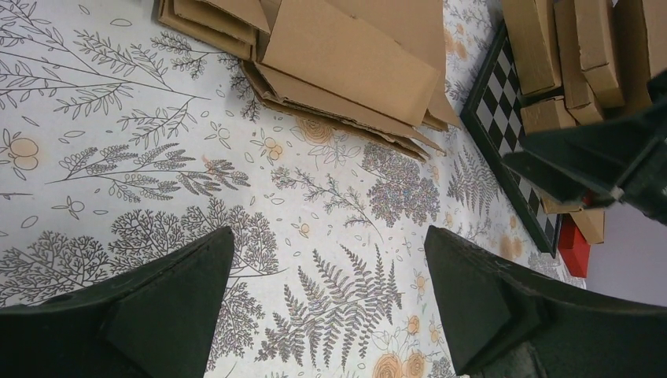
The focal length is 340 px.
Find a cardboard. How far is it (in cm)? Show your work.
Pixel: (344, 57)
Opposite edges: (338, 94), (367, 23)
Apparent size = sqrt((367 - 338)^2 + (94 - 23)^2) = 77 px
True size ≈ 6.1 cm
Depth = focal length * true size / apparent size = 340 * 6.1 / 77 = 26.9 cm
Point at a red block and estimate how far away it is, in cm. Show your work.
Pixel: (573, 246)
Opposite edges: (570, 273), (577, 226)
Apparent size = sqrt((577 - 570)^2 + (273 - 226)^2) = 48 px
True size ≈ 9.2 cm
Depth = focal length * true size / apparent size = 340 * 9.2 / 48 = 65.2 cm
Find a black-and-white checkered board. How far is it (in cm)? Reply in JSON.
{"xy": [491, 109], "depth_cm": 48.4}
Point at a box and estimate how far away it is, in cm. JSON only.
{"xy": [524, 39], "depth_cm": 54.8}
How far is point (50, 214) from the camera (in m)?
0.171
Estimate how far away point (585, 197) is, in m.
0.326
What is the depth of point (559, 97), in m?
0.527
